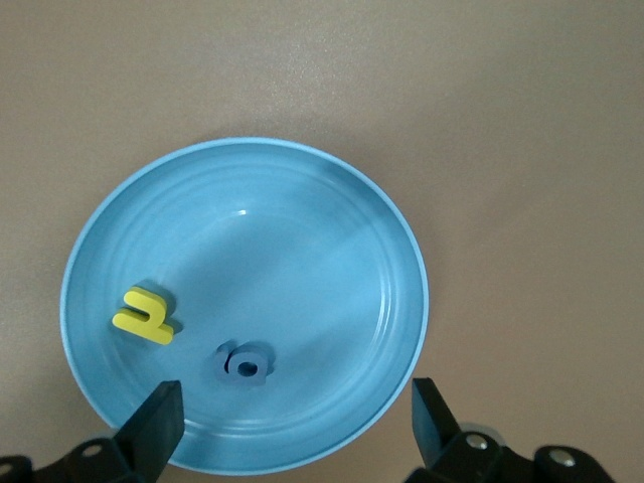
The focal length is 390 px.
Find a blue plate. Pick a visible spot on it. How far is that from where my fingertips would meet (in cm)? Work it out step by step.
Where the fingertips would meet: pixel (298, 384), depth ~ 16.4 cm
Blue plate: pixel (274, 249), depth ~ 22.7 cm
Forward = object depth - fingertip depth = 22.7 - 16.4 = 6.3 cm
Right of the fingertips ~ -1.8 cm
Down from the fingertips ~ -5.6 cm
Total distance = sqrt(forward**2 + right**2 + down**2) = sqrt(6.3**2 + (-1.8)**2 + (-5.6)**2) = 8.6 cm
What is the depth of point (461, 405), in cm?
27.7
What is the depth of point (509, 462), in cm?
10.1
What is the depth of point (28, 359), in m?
0.222
